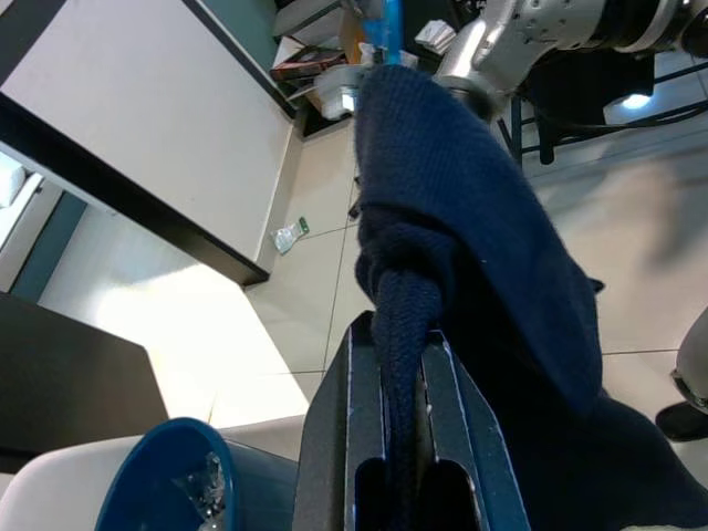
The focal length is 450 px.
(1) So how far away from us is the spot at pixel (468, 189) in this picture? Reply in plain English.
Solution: 10.1 centimeters or so.
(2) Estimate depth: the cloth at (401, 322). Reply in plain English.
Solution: 8.2 centimeters or so.
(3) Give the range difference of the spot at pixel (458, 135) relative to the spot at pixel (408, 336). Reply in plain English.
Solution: It's 2.3 centimeters deeper.
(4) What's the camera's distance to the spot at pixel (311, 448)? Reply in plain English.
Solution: I'd say 7.0 centimeters.
